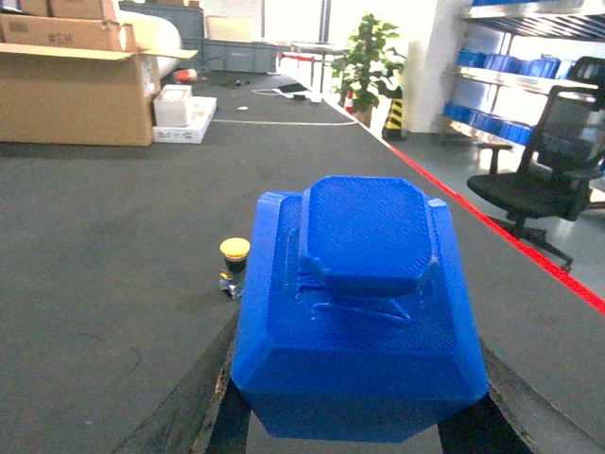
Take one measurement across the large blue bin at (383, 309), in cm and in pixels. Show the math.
Physical size ~ 4.2 cm
Opposite edges: (241, 309), (470, 309)
Size in the image = 470 - 241 = 229 px
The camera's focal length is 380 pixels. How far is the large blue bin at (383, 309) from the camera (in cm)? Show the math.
Distance = focal length * physical size / size in the image = 380 * 4.2 / 229 = 7.0 cm
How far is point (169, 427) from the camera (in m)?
0.06
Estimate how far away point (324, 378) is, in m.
0.07
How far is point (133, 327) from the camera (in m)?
0.47
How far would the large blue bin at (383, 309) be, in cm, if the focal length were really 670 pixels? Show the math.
Distance = focal length * physical size / size in the image = 670 * 4.2 / 229 = 12.3 cm
